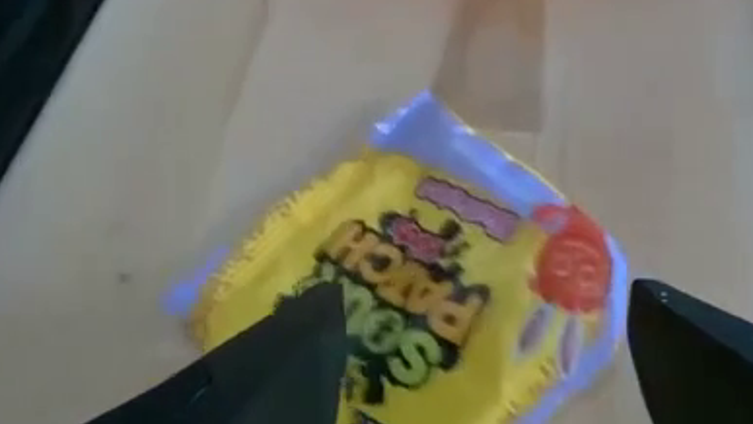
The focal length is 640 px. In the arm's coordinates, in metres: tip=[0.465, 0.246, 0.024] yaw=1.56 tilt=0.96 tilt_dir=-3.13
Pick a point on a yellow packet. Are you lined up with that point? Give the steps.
Yellow packet: pixel (477, 269)
Where the gripper would land if it went straight down: (494, 334)
Error right in the image ~ -0.003 m
Error up in the image ~ 0.013 m
Image right, in the arm's axes = (cos(yaw), sin(yaw)) = (cos(1.56), sin(1.56)) = (0.011, 1.000)
Image up, in the arm's axes = (-sin(yaw), cos(yaw)) = (-1.000, 0.011)
Move = error right * image right + error up * image up = -0.003 * (0.011, 1.000) + 0.013 * (-1.000, 0.011) = (-0.013, -0.003) m
Goal = tip + move = (0.465, 0.246) + (-0.013, -0.003) = (0.452, 0.243) m
Distance to move = sqrt((-0.013)**2 + (-0.003)**2) = 0.013 m
Lined up (within 0.02 m)? 0.013 < 0.02, so yes
